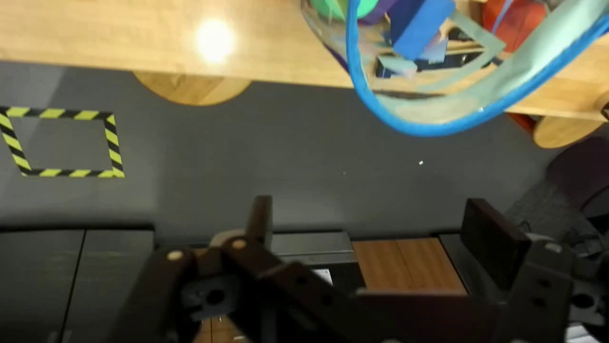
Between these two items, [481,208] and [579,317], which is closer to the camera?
[579,317]

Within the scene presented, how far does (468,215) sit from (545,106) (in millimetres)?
872

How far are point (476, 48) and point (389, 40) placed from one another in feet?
0.314

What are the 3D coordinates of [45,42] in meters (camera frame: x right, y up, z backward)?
(-0.341, 0.171, -0.458)

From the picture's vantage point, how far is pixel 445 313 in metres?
0.088

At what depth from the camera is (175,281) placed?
0.095 metres

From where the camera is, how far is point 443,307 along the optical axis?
0.294 ft

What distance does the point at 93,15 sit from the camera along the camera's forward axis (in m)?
0.447

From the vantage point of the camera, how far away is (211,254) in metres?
0.116

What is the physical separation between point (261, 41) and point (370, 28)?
0.173 meters

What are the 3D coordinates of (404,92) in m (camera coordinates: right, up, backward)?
(0.110, 0.089, -0.387)

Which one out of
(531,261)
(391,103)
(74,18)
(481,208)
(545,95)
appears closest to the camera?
(531,261)

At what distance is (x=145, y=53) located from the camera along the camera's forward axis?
49.7cm

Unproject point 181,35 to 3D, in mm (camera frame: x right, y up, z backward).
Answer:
(-174, 193, -491)

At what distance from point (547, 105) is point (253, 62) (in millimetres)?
726

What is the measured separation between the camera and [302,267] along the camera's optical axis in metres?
0.096

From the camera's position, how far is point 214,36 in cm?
50.2

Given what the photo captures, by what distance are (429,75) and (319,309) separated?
1.220 ft

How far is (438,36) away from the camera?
1.292 feet

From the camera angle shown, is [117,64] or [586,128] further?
[586,128]

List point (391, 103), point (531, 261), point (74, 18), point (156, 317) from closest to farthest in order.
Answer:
point (156, 317)
point (531, 261)
point (391, 103)
point (74, 18)

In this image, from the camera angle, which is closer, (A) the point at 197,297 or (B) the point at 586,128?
(A) the point at 197,297
